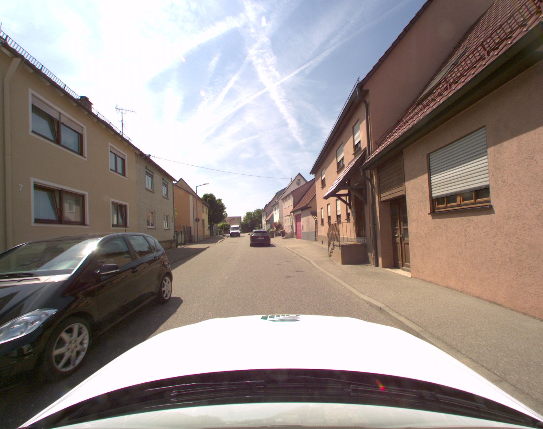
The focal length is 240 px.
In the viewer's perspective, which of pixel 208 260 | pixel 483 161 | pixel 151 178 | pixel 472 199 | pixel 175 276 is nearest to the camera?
pixel 483 161

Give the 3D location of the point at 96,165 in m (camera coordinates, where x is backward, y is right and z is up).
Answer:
(-11.17, -7.99, 2.20)

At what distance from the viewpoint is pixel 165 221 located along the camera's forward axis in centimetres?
2046

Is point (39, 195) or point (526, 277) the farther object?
point (39, 195)

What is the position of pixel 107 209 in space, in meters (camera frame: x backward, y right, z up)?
(-11.73, -7.95, 0.21)

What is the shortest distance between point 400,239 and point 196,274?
22.2 ft

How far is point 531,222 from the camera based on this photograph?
10.3 feet

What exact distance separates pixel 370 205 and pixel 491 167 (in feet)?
15.2

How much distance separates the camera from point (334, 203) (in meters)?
13.7

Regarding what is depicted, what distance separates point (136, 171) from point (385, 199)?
14586 millimetres

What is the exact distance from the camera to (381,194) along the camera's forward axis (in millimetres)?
7638

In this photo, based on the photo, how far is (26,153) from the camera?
754 cm

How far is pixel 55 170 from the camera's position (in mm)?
8621

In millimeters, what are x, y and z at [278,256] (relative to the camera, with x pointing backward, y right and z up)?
(-12304, 381, -2178)

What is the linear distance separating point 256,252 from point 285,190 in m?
30.7

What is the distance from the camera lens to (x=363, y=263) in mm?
8608

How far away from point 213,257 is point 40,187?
759 centimetres

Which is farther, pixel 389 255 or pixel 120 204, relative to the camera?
pixel 120 204

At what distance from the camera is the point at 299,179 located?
136 feet

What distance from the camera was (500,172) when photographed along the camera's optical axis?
358cm

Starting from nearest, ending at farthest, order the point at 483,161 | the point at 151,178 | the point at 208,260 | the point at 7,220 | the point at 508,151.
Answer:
the point at 508,151 → the point at 483,161 → the point at 7,220 → the point at 208,260 → the point at 151,178

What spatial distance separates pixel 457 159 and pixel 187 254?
557 inches

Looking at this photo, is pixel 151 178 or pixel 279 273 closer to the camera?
pixel 279 273
